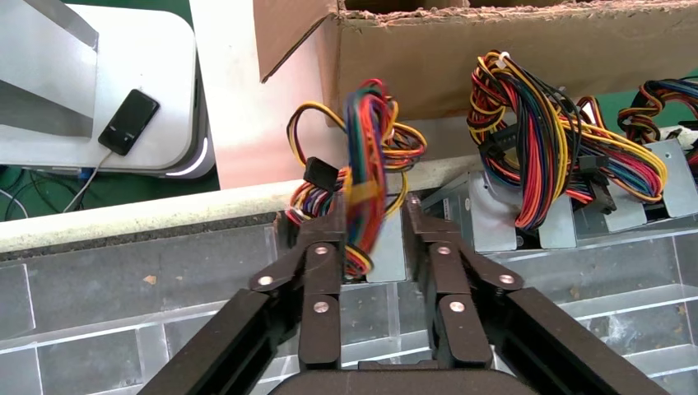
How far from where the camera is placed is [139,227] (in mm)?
346

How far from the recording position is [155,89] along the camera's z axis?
0.918 m

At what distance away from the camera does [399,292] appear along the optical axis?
0.421m

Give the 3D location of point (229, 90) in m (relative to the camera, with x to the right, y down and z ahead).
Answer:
(-0.180, -0.164, 0.527)

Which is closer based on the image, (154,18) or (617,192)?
(617,192)

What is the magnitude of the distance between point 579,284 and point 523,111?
1.086ft

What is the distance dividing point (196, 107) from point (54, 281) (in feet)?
2.122

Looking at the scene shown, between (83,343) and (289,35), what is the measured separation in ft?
1.337

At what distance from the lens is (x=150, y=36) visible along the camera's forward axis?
921 millimetres

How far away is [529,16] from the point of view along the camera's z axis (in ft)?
0.867

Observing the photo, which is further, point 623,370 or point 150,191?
point 150,191

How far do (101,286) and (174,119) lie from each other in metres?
0.621

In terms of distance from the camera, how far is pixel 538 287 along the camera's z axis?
44.2 centimetres

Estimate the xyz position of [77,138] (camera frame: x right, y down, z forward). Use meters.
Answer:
(-0.685, -0.157, 0.889)

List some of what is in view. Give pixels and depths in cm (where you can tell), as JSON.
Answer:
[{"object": "phone", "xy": [127, 121], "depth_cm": 90.7}, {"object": "metal box", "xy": [386, 257]}]

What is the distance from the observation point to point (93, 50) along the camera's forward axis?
0.887 metres

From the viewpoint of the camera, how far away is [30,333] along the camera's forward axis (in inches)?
15.70

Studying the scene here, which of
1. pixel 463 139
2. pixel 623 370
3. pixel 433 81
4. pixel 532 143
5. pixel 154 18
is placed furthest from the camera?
pixel 154 18
